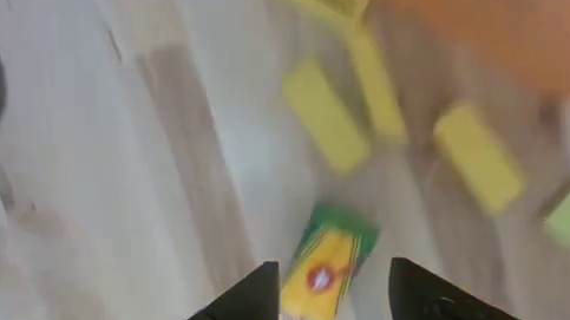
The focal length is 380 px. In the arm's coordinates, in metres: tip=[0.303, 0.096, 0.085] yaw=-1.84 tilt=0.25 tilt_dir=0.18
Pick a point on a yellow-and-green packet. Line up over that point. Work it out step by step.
Yellow-and-green packet: at (319, 287)
Spot straight below the gripper: (342, 226)
Gap right in the image ≈ -0.011 m
Gap up in the image ≈ -0.031 m
Image right, in the arm's axes = (cos(yaw), sin(yaw)) = (cos(-1.84), sin(-1.84)) = (-0.266, -0.964)
Image up, in the arm's axes = (-sin(yaw), cos(yaw)) = (0.964, -0.266)
Move = gap right × image right + gap up × image up = -0.011 × (-0.266, -0.964) + (-0.031) × (0.964, -0.266) = (-0.027, 0.019) m
Target = tip + move = (0.303, 0.096) + (-0.027, 0.019) = (0.276, 0.115) m
Length of the move = √((-0.027)² + 0.019²) = 0.033 m
Lined up before moving (within 0.02 m)? 0.033 ≥ 0.02, so no
